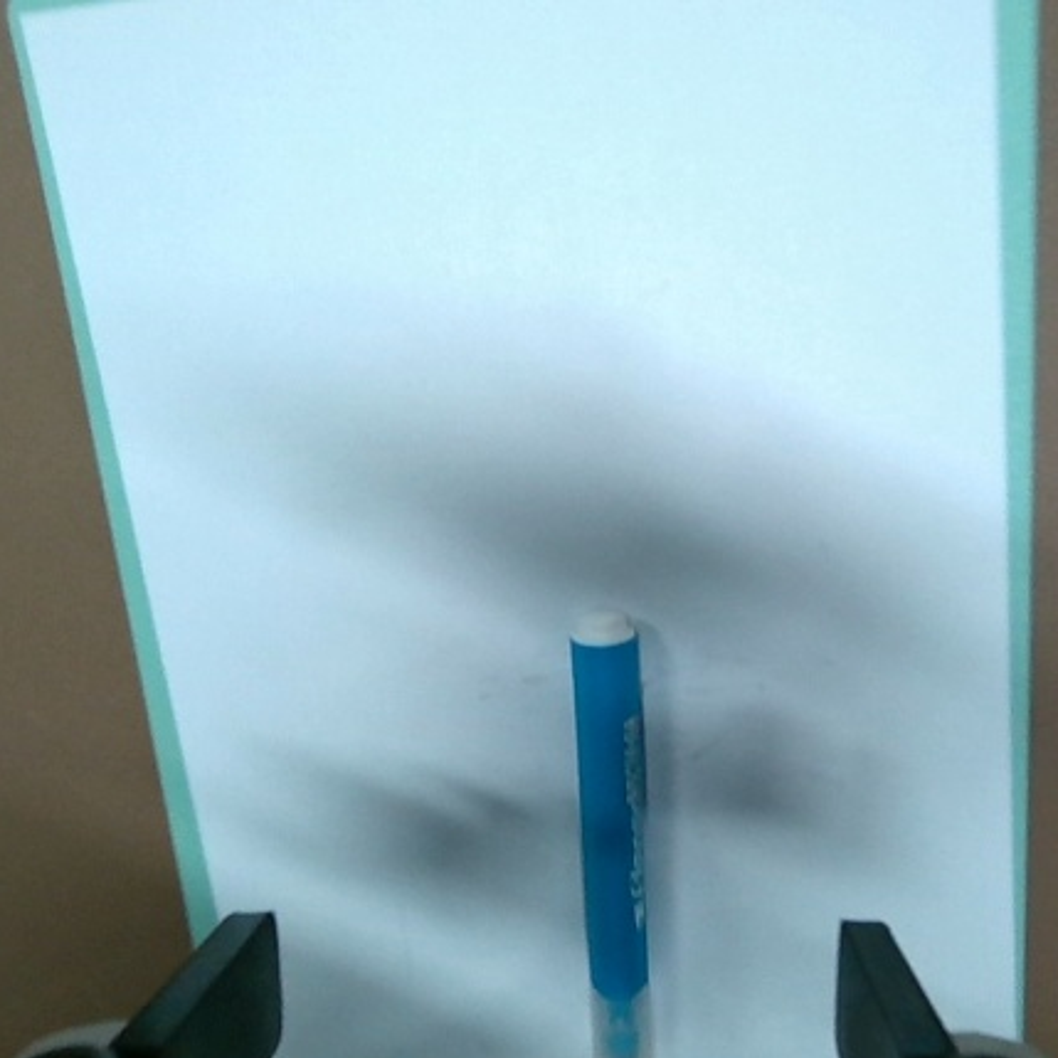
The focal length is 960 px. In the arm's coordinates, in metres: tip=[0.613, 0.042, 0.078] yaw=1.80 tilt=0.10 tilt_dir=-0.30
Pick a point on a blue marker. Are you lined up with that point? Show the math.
Blue marker: at (612, 839)
Spot straight below the gripper: (595, 787)
Error right in the image ≈ 0.004 m
Error up in the image ≈ -0.013 m
Image right, in the arm's axes = (cos(yaw), sin(yaw)) = (cos(1.80), sin(1.80)) = (-0.227, 0.974)
Image up, in the arm's axes = (-sin(yaw), cos(yaw)) = (-0.974, -0.227)
Move = error right × image right + error up × image up = 0.004 × (-0.227, 0.974) + (-0.013) × (-0.974, -0.227) = (0.012, 0.007) m
Target = tip + move = (0.613, 0.042) + (0.012, 0.007) = (0.625, 0.049) m
Length of the move = √(0.012² + 0.007²) = 0.014 m
Lined up (within 0.02 m)? 0.014 < 0.02, so yes
